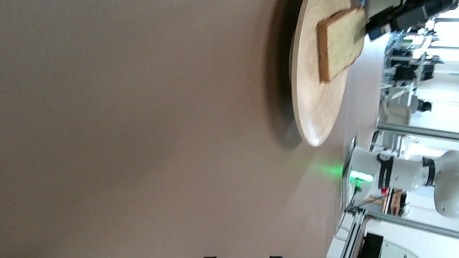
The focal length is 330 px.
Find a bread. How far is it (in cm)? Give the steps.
Position in the image: (340, 33)
Endpoints: (341, 10), (341, 71)
Apparent size = 71 - 10 = 61 px
Actual size ≈ 10.8 cm
Depth = focal length × actual size / apparent size = 330 × 10.8 / 61 = 58.4 cm
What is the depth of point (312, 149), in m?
0.71
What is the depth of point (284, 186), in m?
0.58
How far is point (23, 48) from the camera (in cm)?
17.2
